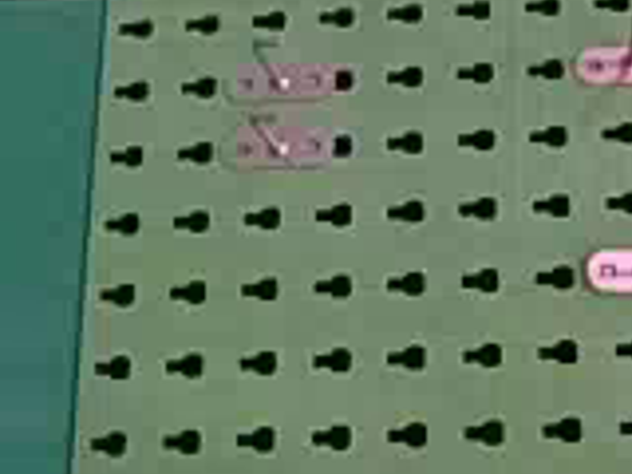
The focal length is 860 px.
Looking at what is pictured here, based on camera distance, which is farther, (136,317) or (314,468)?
(136,317)

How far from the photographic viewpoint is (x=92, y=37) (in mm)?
678

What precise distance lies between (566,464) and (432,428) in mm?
91

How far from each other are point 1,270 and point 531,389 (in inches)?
13.13

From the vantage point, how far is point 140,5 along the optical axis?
2.278 ft

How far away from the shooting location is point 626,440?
52.5cm

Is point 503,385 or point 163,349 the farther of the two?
point 163,349

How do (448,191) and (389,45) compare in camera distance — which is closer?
(448,191)

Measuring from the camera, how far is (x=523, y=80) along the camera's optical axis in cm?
60.2

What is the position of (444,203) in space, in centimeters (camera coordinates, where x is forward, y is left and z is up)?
(59.5, -9.1, 2.4)

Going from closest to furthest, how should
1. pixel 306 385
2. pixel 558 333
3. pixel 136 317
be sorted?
pixel 558 333 < pixel 306 385 < pixel 136 317

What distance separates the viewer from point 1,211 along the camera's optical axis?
1.835ft

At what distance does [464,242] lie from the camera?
0.584 metres

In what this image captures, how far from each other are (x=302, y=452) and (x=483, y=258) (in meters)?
0.178

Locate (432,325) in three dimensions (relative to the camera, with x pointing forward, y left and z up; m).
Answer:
(0.576, -0.080, -0.060)

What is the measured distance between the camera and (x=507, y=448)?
1.786 feet

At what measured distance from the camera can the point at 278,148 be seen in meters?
0.629

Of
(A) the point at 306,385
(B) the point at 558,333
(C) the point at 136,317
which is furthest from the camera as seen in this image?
(C) the point at 136,317

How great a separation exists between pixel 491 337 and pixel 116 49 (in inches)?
14.05

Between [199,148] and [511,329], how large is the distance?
26.8 cm

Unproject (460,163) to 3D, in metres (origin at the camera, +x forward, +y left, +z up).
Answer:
(0.599, -0.103, 0.052)

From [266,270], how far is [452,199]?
0.139 m

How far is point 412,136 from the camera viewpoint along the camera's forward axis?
0.636 metres
